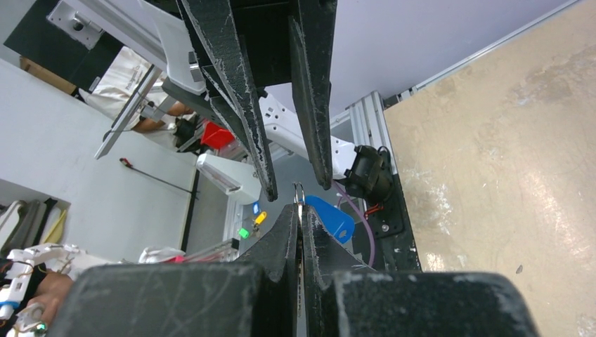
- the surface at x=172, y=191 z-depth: 2872 mm
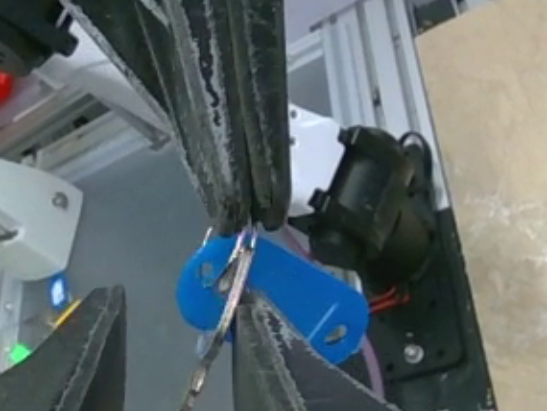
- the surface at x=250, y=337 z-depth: 119 mm
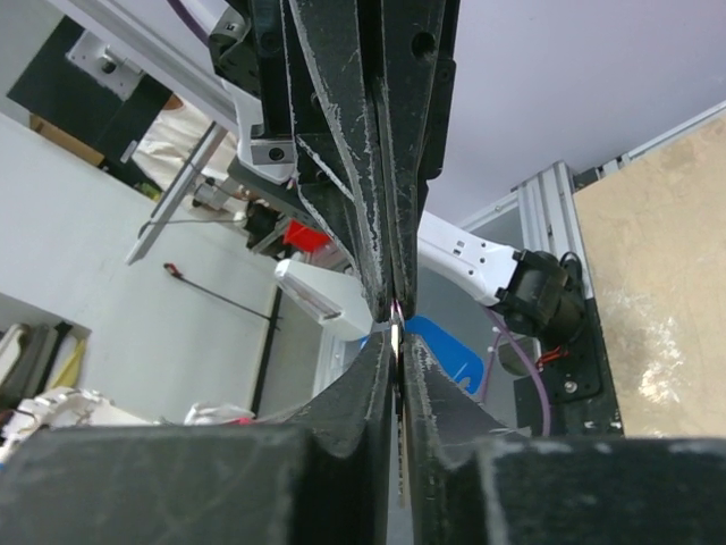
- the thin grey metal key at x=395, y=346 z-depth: 127 mm
